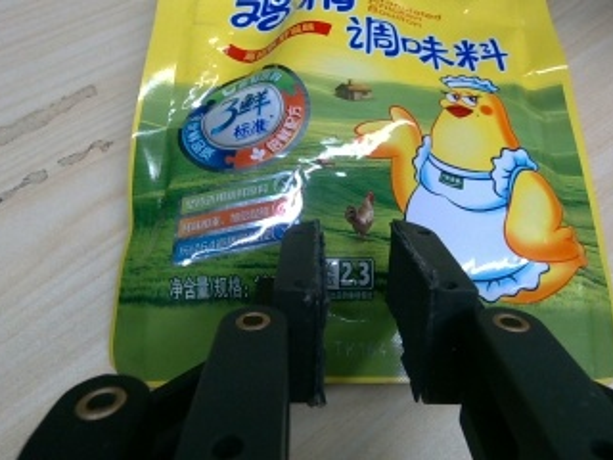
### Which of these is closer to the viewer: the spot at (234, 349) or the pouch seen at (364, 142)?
The spot at (234, 349)

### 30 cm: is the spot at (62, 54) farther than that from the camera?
No

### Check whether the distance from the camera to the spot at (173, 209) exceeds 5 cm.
Yes

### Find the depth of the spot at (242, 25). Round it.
15 cm

